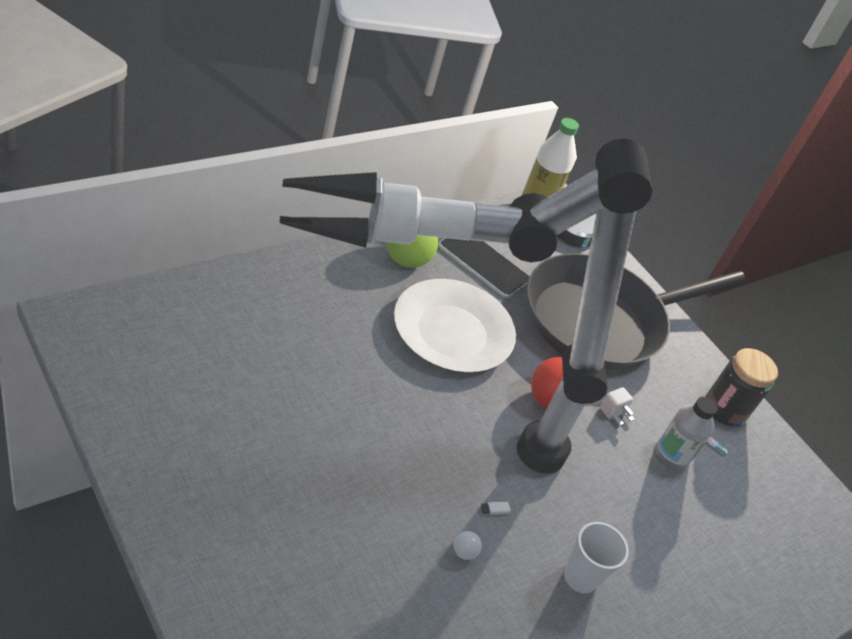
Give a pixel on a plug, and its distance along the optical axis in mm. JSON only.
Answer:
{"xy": [495, 508], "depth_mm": 1303}

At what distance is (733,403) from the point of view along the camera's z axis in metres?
1.48

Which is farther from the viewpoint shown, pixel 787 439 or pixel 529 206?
pixel 787 439

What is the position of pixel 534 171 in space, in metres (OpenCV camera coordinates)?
(0.187, -0.254, 1.692)

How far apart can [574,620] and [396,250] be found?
62.7 cm

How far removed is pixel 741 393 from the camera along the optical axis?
1465mm

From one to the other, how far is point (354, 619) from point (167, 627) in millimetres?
212

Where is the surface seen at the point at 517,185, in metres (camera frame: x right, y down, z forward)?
(0.183, -0.266, 1.962)

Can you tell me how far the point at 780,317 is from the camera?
2817mm

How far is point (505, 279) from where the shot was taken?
5.318 ft

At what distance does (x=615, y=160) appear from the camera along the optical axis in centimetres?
102.4

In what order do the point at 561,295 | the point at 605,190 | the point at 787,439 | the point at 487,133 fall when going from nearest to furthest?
the point at 605,190 < the point at 787,439 < the point at 561,295 < the point at 487,133

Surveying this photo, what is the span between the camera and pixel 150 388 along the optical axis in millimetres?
1314

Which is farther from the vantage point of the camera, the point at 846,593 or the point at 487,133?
the point at 487,133

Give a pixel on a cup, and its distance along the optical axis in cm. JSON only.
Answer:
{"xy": [598, 549], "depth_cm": 126.2}

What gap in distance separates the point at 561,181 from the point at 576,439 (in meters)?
0.48

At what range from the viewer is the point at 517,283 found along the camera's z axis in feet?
5.32

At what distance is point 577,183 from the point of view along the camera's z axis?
1068 mm

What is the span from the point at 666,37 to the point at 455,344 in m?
2.76
